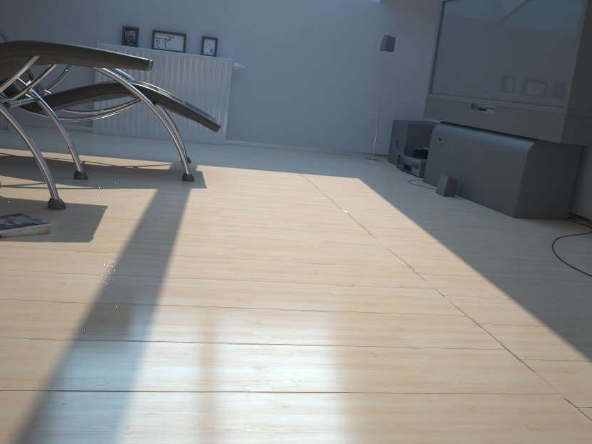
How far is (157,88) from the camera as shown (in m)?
4.28

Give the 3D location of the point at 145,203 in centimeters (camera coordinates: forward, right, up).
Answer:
(308, -73, 9)

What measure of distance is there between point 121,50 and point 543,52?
357cm

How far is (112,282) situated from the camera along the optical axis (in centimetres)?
195

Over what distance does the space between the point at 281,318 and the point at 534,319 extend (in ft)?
2.80

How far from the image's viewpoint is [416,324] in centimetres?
189

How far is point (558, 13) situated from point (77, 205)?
286cm

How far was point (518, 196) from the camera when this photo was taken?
12.5ft

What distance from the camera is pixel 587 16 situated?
3.39 metres

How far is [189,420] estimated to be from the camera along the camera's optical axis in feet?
4.06

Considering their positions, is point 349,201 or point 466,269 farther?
point 349,201

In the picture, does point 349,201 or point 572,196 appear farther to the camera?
point 572,196

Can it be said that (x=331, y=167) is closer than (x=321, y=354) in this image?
No

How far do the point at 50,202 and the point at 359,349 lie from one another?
1.71m

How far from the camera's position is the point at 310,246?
104 inches

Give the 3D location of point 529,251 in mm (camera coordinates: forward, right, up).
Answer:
(3006, 1121, -141)

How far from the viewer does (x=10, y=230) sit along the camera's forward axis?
2292mm

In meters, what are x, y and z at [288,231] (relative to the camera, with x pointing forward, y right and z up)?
(2.85, -0.04, -0.04)

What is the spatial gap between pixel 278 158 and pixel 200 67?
1.16 metres

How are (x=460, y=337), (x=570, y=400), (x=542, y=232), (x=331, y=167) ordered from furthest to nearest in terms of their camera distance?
(x=331, y=167), (x=542, y=232), (x=460, y=337), (x=570, y=400)

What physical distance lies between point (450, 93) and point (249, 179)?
5.70 feet

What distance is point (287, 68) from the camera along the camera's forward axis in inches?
235

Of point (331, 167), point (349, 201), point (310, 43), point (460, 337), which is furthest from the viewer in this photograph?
point (310, 43)
